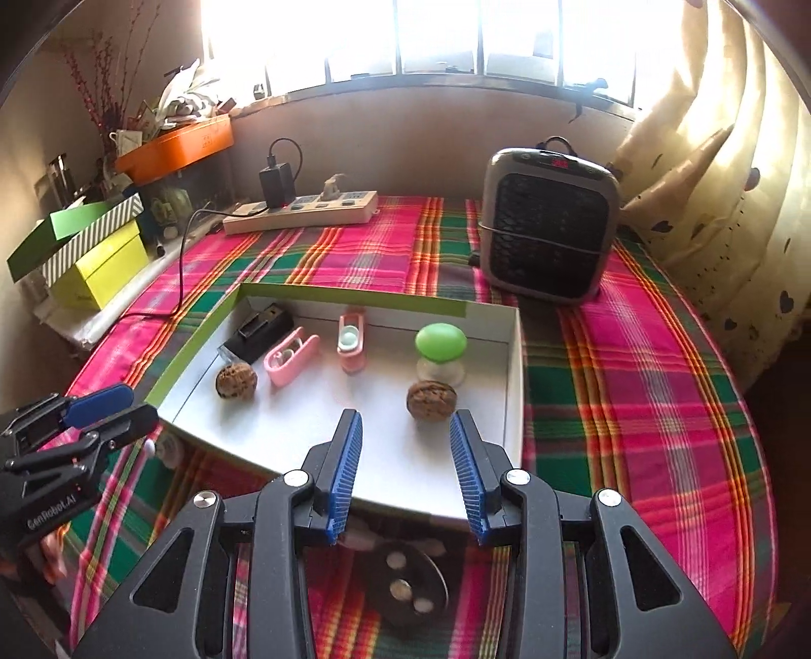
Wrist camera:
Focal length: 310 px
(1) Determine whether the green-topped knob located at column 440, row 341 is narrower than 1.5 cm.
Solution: No
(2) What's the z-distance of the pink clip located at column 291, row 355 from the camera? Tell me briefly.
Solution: About 22.2 cm from the camera.
